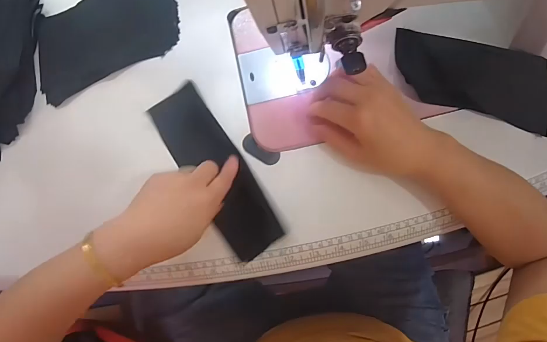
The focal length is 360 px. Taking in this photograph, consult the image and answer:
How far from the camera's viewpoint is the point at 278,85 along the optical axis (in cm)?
38.1

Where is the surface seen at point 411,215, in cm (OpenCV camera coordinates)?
(14.0, 4.6, 34.1)

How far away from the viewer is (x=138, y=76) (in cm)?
40.1

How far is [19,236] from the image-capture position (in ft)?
1.27

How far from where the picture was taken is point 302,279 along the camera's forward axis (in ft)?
2.03

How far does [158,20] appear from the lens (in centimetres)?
41.1

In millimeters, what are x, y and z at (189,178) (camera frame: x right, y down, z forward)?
(-72, 7, 305)

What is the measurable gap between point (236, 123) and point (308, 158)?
8.6 cm

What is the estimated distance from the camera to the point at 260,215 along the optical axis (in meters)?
0.35

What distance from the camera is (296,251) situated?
354mm

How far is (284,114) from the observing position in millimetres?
372

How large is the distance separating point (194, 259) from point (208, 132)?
135mm

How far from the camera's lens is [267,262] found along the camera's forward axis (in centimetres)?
35.8

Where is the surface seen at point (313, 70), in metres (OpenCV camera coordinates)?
(0.046, -0.107, 0.378)
